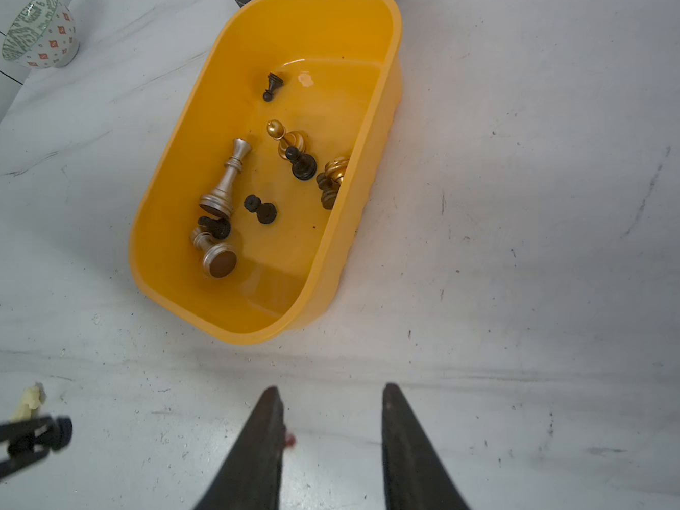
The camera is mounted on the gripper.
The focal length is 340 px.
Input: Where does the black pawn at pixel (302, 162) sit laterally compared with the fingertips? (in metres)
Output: Left by 0.023 m.
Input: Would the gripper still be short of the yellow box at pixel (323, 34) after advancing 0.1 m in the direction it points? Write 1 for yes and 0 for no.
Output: 1
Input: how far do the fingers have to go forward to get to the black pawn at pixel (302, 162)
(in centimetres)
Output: 20.4 cm.
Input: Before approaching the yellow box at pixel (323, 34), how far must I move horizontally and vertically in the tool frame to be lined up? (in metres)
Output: Left by 0.007 m; up by 0.082 m.
